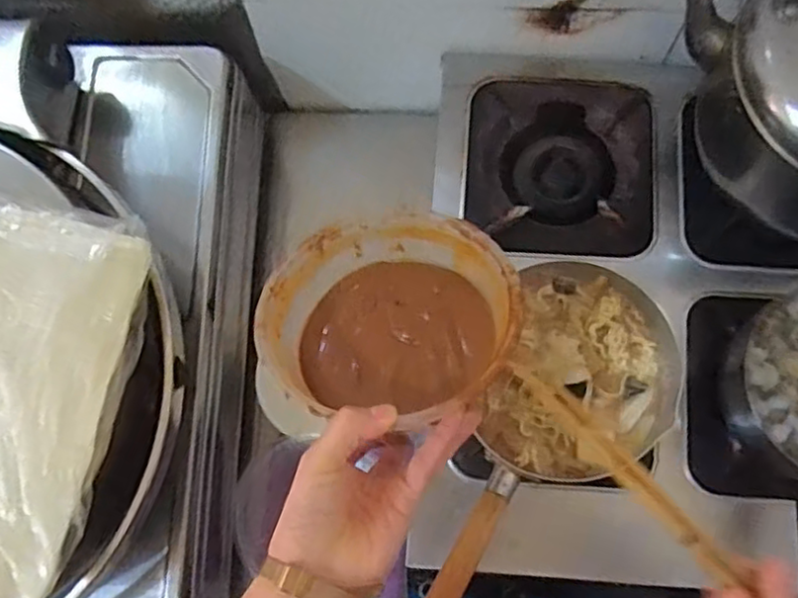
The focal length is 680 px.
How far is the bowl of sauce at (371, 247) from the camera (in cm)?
45.0
